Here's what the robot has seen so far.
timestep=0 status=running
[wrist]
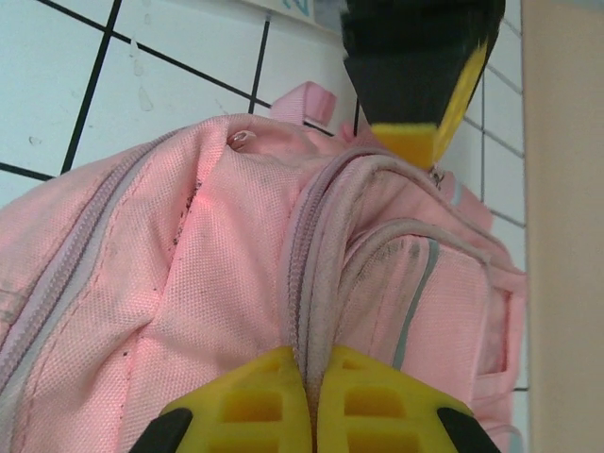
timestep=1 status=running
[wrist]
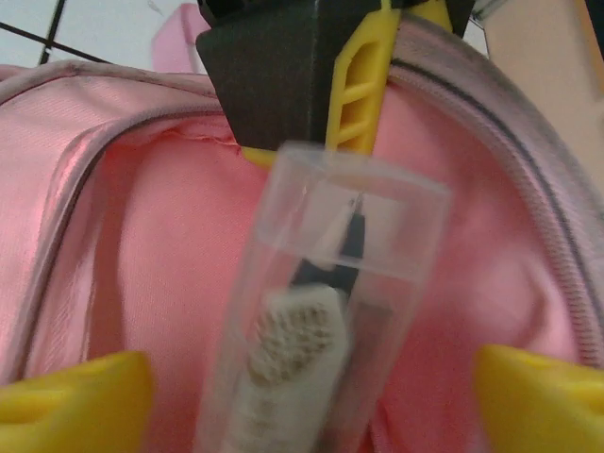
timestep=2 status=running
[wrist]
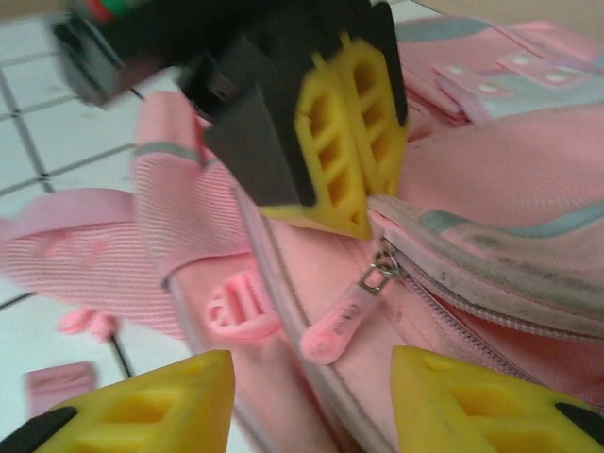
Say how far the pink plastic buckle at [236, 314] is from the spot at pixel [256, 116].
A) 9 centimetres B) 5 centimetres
A
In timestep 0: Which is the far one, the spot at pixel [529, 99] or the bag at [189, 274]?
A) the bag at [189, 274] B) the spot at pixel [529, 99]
B
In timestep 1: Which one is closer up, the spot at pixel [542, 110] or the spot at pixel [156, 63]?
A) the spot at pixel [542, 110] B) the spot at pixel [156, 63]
B
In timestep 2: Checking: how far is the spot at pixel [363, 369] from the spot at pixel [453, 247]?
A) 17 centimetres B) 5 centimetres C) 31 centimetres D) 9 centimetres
B
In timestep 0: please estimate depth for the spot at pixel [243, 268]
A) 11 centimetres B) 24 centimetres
A
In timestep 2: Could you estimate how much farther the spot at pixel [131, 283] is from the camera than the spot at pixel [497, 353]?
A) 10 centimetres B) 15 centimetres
A
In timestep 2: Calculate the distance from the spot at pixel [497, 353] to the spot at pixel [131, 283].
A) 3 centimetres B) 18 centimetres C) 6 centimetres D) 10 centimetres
B
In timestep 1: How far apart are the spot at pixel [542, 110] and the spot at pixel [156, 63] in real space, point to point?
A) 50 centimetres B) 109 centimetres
A
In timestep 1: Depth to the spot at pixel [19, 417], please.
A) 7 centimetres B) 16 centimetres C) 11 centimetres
A
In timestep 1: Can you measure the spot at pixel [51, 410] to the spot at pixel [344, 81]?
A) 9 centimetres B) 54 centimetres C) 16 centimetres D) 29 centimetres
A
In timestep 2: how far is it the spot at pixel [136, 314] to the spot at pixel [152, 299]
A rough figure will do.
1 centimetre
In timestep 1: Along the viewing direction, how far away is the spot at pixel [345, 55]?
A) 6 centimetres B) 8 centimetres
B
